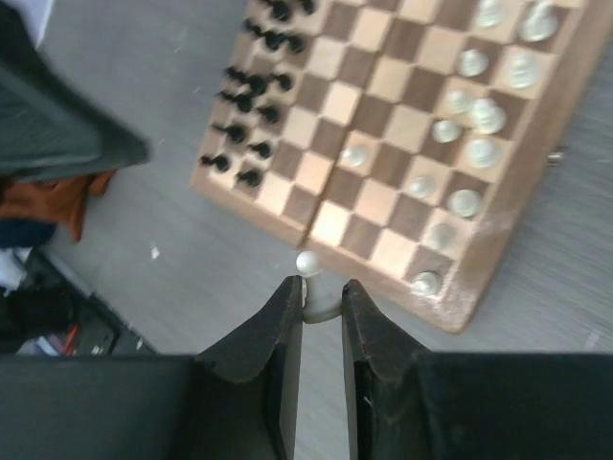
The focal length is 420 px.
how wide the white pawn at (488, 114) is in m? A rough figure will do. Answer in JSON.
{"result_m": 0.02}
Depth reading at the white pawn at (488, 114) in m? A rough figure will do. Answer in JSON.
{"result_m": 0.29}
